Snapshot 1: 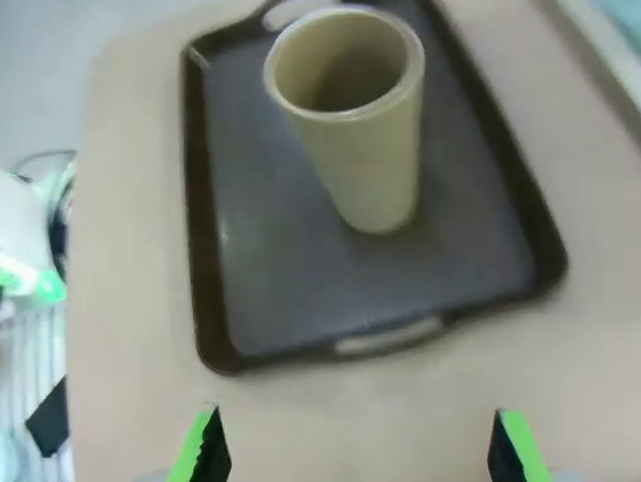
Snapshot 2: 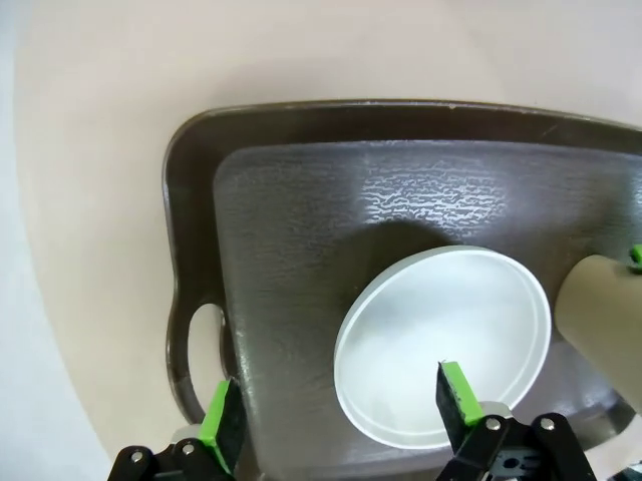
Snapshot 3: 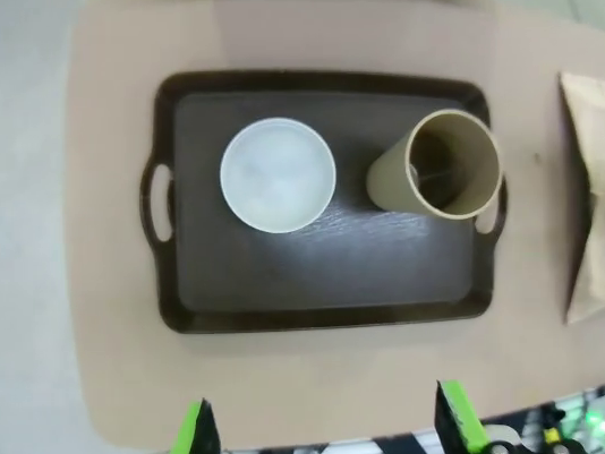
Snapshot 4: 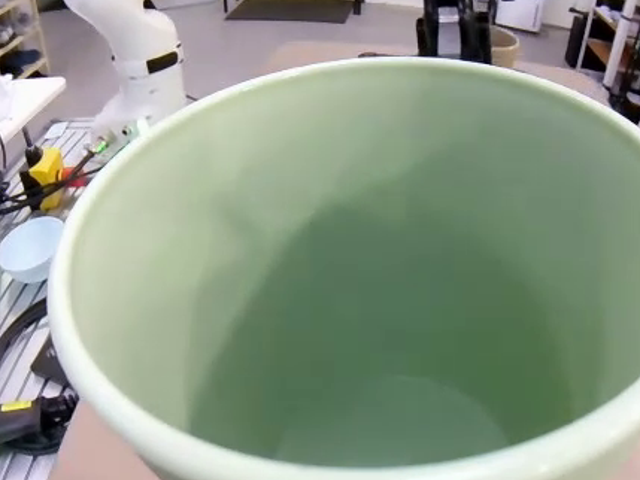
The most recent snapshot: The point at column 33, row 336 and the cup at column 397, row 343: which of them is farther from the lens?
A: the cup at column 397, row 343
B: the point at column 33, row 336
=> B
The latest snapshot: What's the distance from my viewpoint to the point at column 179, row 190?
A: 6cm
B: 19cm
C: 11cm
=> C
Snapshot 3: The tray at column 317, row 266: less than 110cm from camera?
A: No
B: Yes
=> B
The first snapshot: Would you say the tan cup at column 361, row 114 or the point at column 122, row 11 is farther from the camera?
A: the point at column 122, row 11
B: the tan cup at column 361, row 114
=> A
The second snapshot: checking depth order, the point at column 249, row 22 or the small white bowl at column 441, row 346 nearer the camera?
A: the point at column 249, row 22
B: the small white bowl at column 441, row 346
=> A
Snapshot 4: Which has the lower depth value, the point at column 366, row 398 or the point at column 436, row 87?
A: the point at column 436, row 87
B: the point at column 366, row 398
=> A
